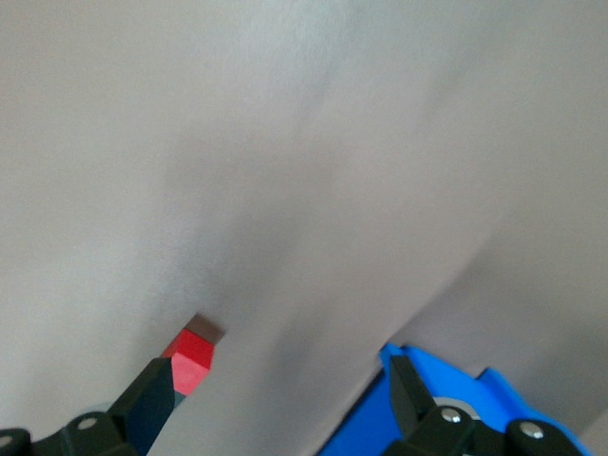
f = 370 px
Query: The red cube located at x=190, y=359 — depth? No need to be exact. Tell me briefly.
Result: Roughly 13 in.
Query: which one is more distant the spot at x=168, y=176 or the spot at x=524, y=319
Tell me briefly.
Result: That would be the spot at x=524, y=319.
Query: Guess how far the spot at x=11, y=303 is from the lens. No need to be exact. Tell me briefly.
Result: It's 13 in away.
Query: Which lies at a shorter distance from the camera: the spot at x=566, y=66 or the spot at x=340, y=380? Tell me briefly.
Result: The spot at x=566, y=66 is closest.
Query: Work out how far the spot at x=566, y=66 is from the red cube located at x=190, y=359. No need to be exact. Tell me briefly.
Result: Around 16 in, point to point.
